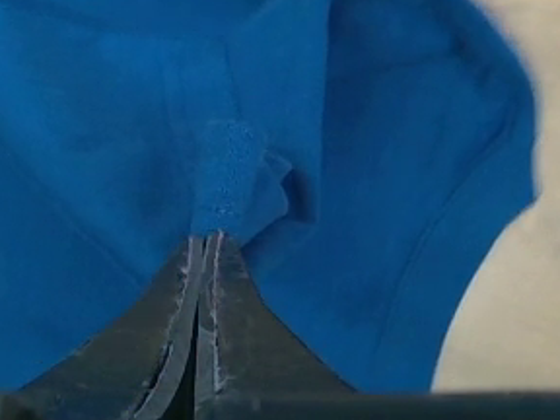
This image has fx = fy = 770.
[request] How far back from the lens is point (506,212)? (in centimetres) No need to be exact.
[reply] 31
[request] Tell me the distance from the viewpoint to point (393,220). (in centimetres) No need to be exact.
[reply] 31
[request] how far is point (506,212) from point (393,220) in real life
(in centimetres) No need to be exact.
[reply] 4
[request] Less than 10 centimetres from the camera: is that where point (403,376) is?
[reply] no
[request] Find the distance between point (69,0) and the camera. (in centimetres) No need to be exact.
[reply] 30
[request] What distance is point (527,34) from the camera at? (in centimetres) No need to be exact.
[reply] 31
